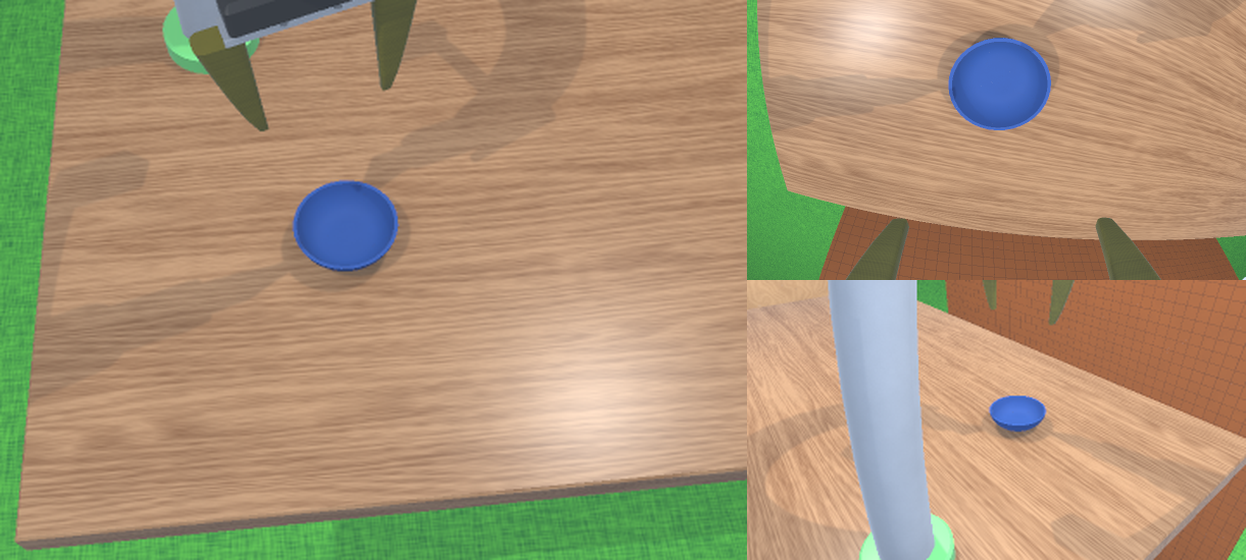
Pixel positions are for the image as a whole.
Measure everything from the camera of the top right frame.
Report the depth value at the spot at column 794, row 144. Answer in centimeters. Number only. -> 29.7
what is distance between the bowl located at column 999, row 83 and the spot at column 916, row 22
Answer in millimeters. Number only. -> 93
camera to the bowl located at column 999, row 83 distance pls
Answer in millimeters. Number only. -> 262
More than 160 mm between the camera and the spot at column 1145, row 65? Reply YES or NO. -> YES
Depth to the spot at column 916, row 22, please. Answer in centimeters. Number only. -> 22.9
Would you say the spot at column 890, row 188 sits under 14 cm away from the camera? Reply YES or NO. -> NO
